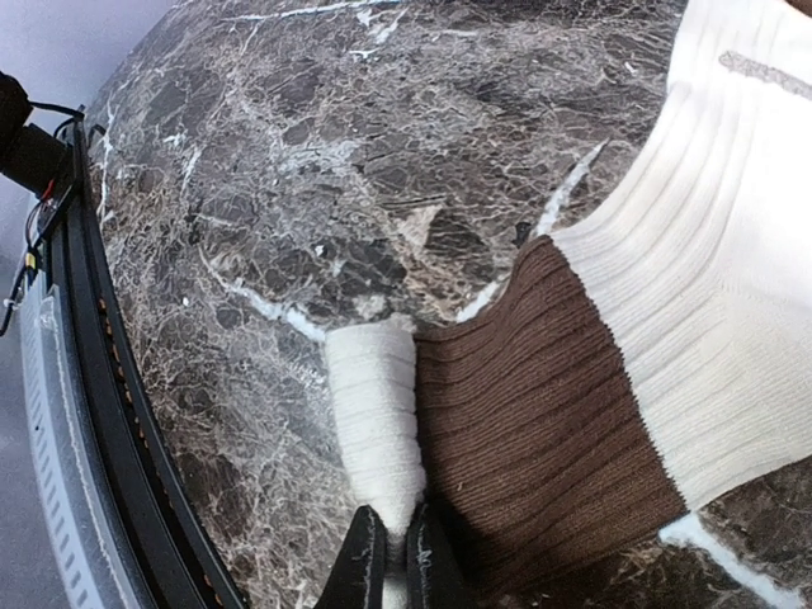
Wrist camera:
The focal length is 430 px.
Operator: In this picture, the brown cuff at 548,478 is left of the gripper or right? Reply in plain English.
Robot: To center on the brown cuff at 548,478, the arm must translate right.
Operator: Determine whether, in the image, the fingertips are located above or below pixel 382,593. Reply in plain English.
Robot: In the image, the fingertips are above pixel 382,593.
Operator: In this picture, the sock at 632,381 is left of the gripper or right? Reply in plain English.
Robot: To center on the sock at 632,381, the arm must translate right.
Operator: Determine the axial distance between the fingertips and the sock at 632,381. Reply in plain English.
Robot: The axial distance from the jaws to the sock at 632,381 is 10 millimeters.
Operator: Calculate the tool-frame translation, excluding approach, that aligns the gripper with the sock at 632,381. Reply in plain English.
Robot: The sideways and vertical offset from the gripper's axis to the sock at 632,381 is 53 millimeters right and 34 millimeters up.
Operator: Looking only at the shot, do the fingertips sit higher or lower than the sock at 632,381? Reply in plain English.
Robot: The fingertips are lower in the shot.
